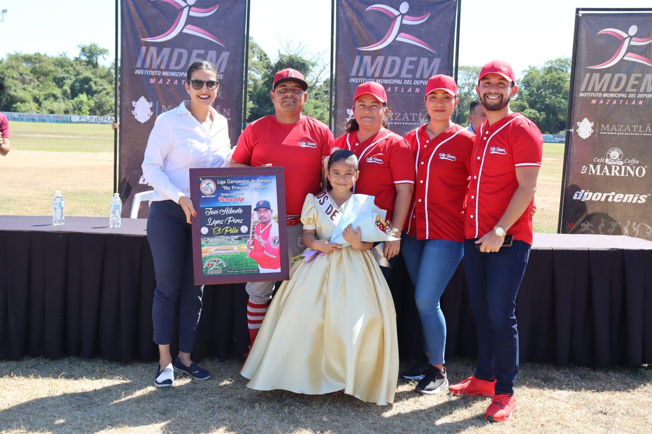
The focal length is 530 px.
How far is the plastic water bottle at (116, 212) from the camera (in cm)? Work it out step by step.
Edges: (116, 192), (115, 228)
Actual size ≈ 26.0 cm
Apparent size = sqrt((116 - 115)^2 + (228 - 192)^2) = 36 px
Distance from the camera = focal length * actual size / apparent size = 530 * 26.0 / 36 = 382.8 cm
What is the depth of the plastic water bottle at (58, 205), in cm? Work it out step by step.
Edges: (57, 190), (58, 225)
Actual size ≈ 25.7 cm
Apparent size = sqrt((58 - 57)^2 + (225 - 190)^2) = 35 px
Distance from the camera = focal length * actual size / apparent size = 530 * 25.7 / 35 = 389.2 cm
